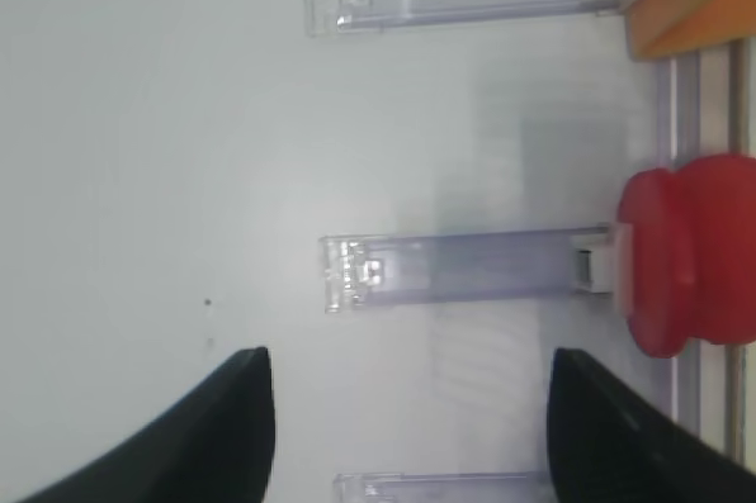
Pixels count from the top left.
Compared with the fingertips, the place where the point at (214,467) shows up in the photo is lower.
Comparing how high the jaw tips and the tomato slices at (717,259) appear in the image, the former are lower.
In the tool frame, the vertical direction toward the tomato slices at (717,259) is down.
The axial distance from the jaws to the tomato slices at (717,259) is 12 cm.
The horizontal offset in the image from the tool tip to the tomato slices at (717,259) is 12 cm right.
